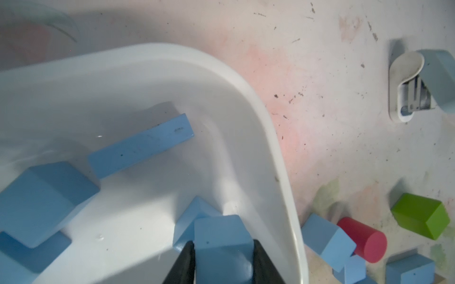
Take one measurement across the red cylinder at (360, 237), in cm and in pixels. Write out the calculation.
Physical size ~ 2.8 cm
Edges: (354, 253), (367, 225)
Size in the image = sqrt((367 - 354)**2 + (253 - 225)**2) = 31 px
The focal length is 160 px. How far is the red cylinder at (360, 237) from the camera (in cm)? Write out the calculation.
Distance = focal length * physical size / size in the image = 160 * 2.8 / 31 = 14.5 cm
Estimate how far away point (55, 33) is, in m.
0.101
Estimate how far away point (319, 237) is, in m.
0.146
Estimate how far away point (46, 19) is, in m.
0.099
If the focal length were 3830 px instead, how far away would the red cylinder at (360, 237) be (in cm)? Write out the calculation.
Distance = focal length * physical size / size in the image = 3830 * 2.8 / 31 = 345.9 cm
